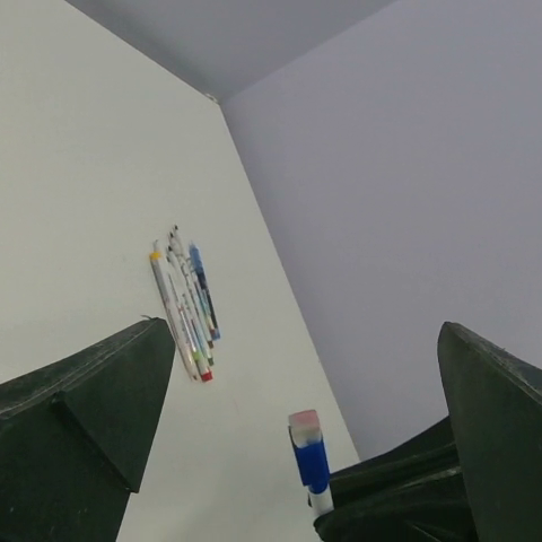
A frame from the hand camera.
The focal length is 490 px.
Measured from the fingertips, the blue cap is 6.8 cm away.
